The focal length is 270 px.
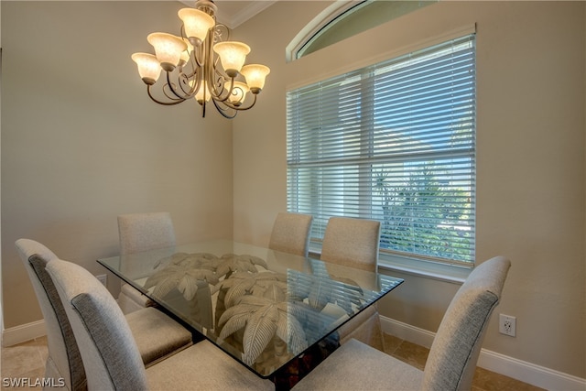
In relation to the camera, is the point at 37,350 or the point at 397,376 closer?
the point at 397,376

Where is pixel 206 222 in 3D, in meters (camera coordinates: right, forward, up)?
(-1.05, 3.28, -0.33)

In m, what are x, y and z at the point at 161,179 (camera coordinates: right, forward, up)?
(-1.41, 2.89, 0.17)

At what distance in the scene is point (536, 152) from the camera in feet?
5.32

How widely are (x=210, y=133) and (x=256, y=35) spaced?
50.3 inches

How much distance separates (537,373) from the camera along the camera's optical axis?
1641mm

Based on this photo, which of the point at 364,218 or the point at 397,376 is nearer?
the point at 397,376

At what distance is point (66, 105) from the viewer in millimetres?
2293

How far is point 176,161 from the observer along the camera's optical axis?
3.00 metres

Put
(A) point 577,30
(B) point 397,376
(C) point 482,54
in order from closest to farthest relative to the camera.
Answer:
(B) point 397,376 < (A) point 577,30 < (C) point 482,54

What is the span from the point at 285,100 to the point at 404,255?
1.97 m

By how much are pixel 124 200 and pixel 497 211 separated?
3097 millimetres

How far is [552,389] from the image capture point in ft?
5.25

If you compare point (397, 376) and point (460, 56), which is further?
point (460, 56)

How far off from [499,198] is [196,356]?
1.96 m

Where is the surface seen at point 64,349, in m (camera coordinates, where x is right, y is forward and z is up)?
(-0.91, 1.07, -0.61)

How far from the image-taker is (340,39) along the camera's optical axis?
2.61 metres

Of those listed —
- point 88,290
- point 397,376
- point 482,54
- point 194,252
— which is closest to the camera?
point 88,290

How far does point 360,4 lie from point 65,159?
2949 millimetres

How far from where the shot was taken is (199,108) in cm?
318

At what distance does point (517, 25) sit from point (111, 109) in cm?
323

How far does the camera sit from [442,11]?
1938 mm

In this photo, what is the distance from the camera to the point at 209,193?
3.31 meters
